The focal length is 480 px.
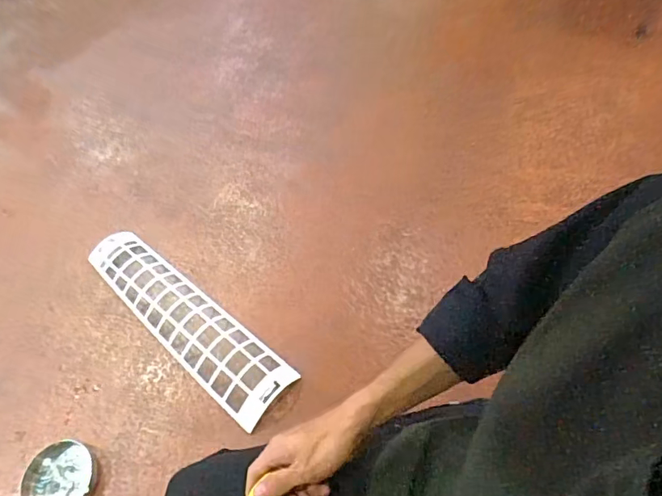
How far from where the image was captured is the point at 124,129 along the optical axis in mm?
1347

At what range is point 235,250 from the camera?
1.06m

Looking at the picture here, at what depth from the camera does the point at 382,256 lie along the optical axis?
1029 mm

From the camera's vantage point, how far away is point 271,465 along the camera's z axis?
0.47 metres

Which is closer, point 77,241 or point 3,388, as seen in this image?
point 3,388

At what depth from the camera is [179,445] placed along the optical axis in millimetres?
816

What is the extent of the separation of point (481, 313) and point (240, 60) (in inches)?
48.09

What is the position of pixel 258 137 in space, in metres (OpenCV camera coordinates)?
(-0.194, -0.293, 1.283)

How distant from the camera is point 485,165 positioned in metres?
1.12

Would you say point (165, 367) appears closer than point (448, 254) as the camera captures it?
Yes

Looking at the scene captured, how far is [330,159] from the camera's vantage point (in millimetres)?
1271

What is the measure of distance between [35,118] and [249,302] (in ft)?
3.41

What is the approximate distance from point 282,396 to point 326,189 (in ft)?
1.78

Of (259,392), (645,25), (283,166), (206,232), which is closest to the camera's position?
(259,392)

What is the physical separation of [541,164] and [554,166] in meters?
0.03

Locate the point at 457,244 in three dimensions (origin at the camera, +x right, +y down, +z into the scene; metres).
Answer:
(0.265, -0.008, 1.030)

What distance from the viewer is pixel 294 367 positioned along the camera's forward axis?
879 mm

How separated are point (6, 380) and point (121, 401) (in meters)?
0.24

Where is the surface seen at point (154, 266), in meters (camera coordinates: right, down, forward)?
(-0.376, 0.040, 1.014)

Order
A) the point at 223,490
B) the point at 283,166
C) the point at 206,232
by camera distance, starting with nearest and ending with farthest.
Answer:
1. the point at 223,490
2. the point at 206,232
3. the point at 283,166

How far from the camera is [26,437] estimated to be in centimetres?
83.9

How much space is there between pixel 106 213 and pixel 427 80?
0.94 m
